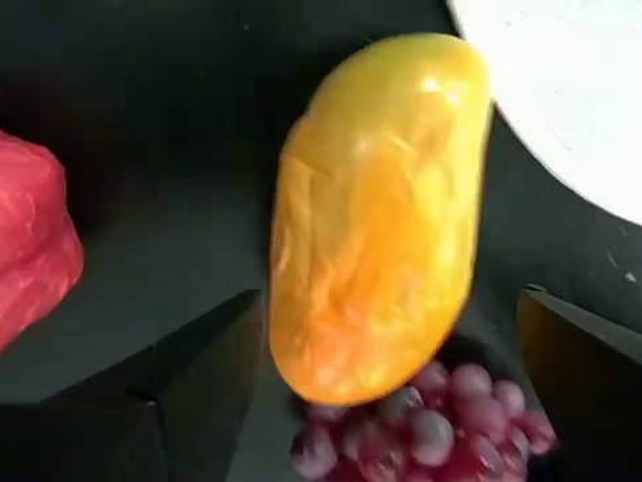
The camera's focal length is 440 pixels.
The span of the mango from edge to edge is 63 millimetres.
Lengthwise, the mango comes in at around 112 millimetres.
The camera is separated from the mango by 117 millimetres.
